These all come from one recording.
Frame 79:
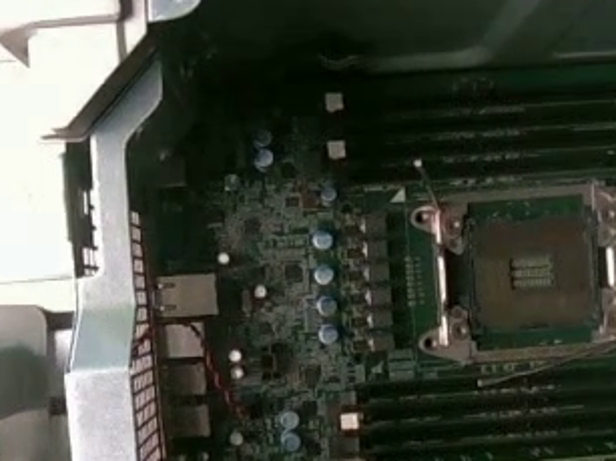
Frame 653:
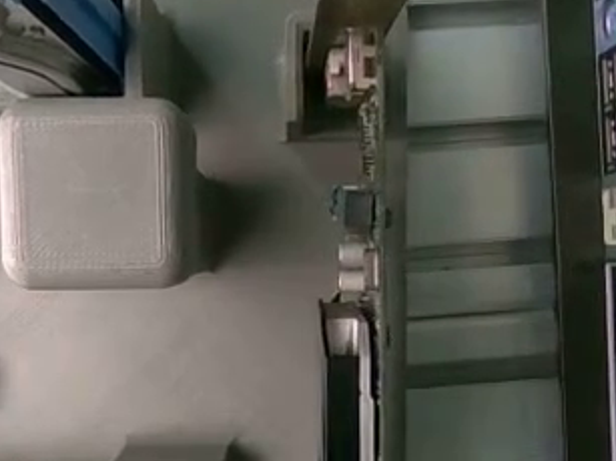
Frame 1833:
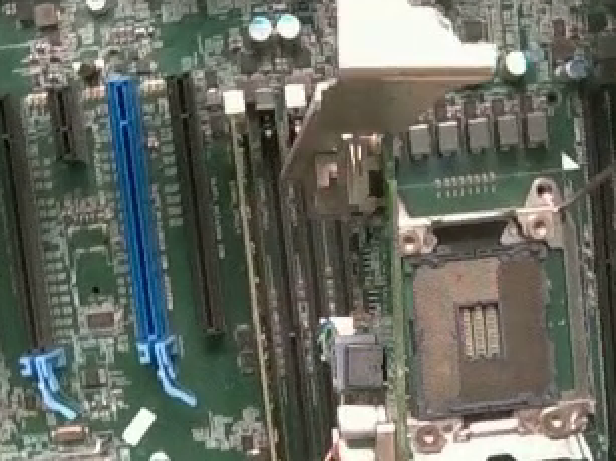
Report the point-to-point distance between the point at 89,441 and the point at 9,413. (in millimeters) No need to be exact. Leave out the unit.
31

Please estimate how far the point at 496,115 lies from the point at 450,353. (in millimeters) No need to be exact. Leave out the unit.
86

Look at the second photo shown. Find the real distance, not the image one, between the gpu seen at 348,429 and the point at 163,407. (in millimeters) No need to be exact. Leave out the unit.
94

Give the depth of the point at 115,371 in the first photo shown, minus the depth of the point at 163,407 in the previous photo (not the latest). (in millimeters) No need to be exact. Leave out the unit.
-60

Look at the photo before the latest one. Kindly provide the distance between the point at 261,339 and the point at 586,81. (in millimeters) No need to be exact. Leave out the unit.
132

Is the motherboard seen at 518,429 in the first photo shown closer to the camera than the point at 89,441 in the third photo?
No

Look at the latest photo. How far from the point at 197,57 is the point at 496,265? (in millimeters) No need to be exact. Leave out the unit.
129

